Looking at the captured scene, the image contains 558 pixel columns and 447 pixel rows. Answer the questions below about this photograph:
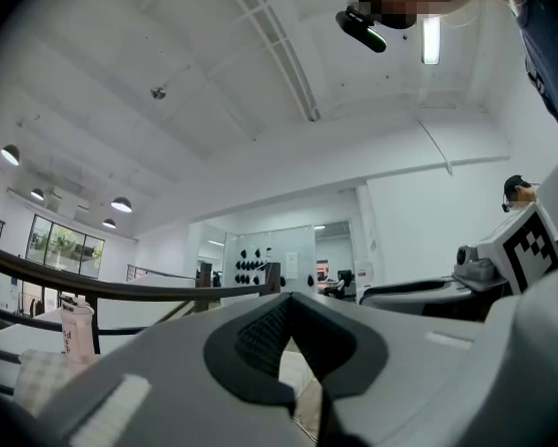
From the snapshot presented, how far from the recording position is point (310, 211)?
3.979 metres

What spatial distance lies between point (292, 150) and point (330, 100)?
993 mm

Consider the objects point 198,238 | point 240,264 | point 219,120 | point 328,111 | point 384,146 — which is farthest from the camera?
point 240,264

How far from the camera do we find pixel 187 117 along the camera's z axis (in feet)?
7.598

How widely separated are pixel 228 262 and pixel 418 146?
5.079 meters

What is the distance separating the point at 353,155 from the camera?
1690mm

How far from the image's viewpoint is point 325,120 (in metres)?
2.080

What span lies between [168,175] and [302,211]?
4.054 metres

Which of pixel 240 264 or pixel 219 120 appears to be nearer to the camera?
pixel 219 120

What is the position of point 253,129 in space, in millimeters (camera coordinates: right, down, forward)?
(-515, -1838, 2670)

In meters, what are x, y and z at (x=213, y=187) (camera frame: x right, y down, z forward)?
(-1.318, -0.710, 2.895)

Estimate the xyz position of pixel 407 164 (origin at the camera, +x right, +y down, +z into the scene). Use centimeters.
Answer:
(146.4, -67.6, 131.9)

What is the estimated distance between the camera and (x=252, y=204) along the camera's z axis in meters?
2.385

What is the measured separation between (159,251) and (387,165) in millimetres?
5669

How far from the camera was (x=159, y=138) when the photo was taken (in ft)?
8.674

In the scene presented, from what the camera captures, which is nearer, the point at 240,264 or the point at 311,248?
the point at 311,248

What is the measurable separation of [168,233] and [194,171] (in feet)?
6.299

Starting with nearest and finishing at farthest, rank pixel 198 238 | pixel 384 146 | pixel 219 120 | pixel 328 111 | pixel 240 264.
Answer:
pixel 384 146 → pixel 328 111 → pixel 219 120 → pixel 198 238 → pixel 240 264

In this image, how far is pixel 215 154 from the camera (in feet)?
10.846

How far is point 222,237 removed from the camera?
15.340 ft

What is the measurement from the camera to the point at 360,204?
3279mm

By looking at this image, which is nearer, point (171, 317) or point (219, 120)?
point (171, 317)

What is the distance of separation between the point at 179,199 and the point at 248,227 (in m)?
2.159
